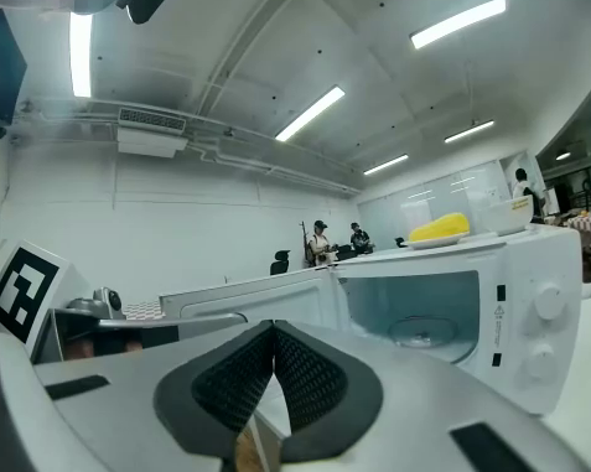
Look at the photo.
Question: Which object lies further away from the lens, the point at [245, 165] or the point at [179, 98]?
Answer: the point at [245, 165]

Question: How far back from the lens is the point at [228, 181]?
Answer: 3.41 m

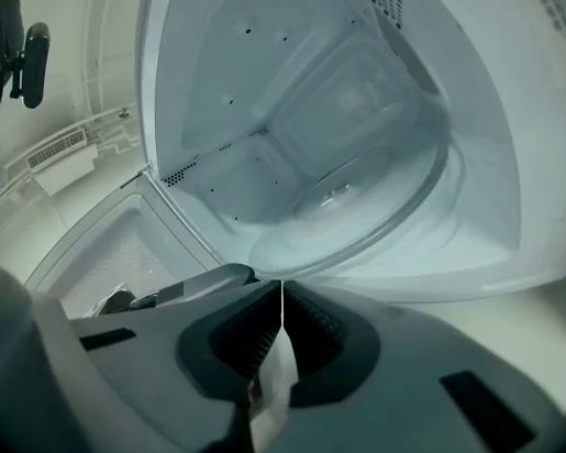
Question: Which object lies further away from the lens, the point at [207, 283] or the point at [203, 265]?
Answer: the point at [203, 265]

Question: How far back from the lens is the point at [165, 184]?
Answer: 0.21 m

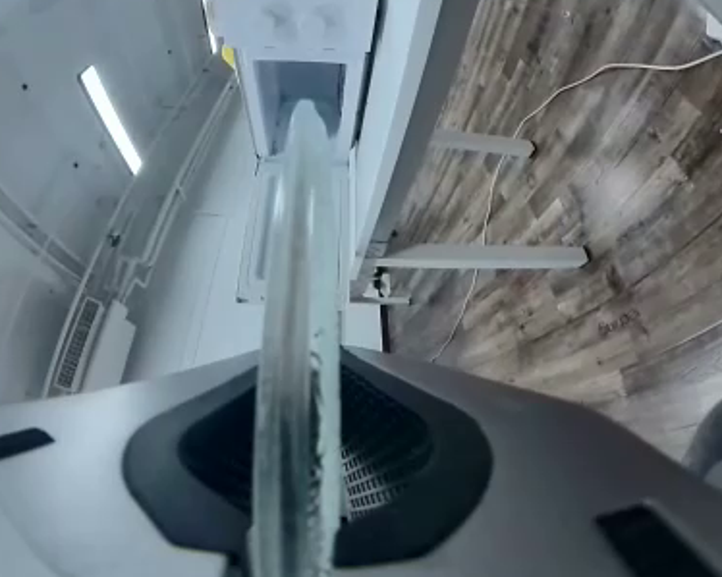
Question: Which object lies further away from the lens, the point at [352, 259] or the microwave at pixel [296, 14]?
Answer: the point at [352, 259]

Question: How far back from the lens is the point at [570, 174]?
Answer: 0.85 m

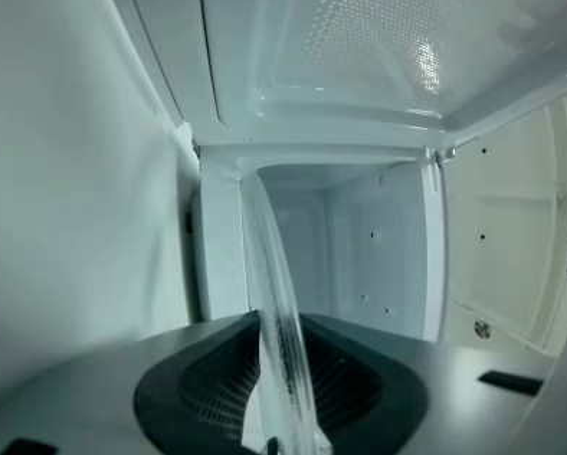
Question: Which object lies further away from the lens, the point at [330, 288] or the point at [433, 197]?
Answer: the point at [330, 288]

Question: How far back from the lens is the point at [334, 137]?
Answer: 0.15 m

